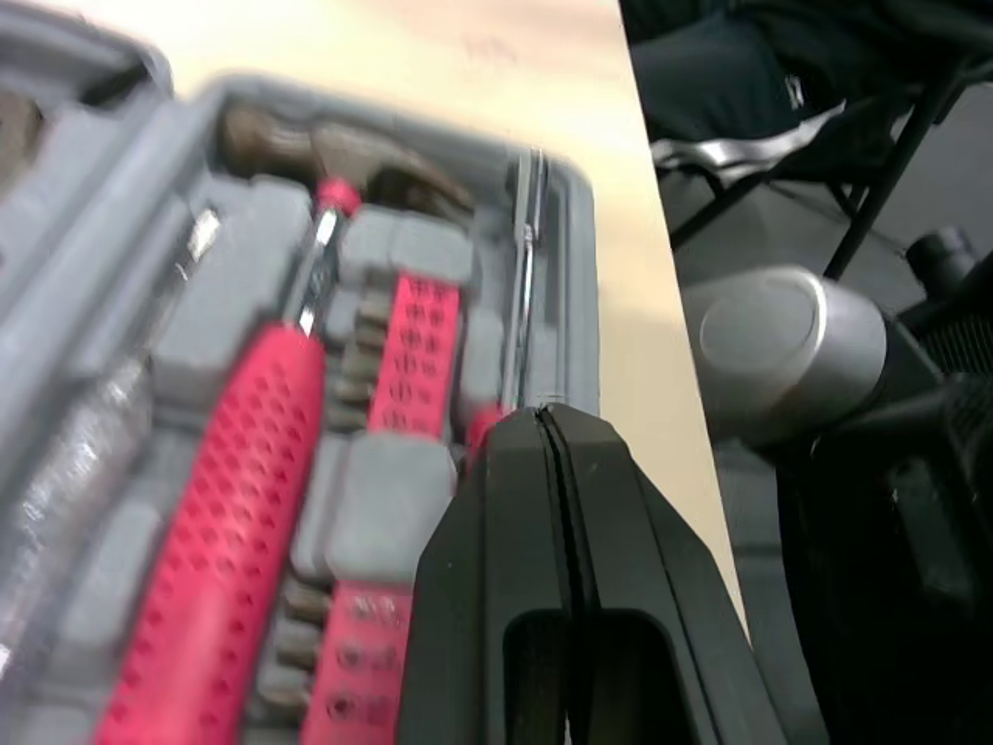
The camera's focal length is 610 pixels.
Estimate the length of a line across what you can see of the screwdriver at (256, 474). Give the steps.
Actual span ≈ 2.1 cm
Endpoints: (197, 454), (303, 491)
Span in pixels = sqrt((303 - 197)^2 + (491 - 454)^2) = 112 px
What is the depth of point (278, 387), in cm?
12.2
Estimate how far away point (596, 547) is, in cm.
6.3
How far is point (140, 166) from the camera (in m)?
0.15
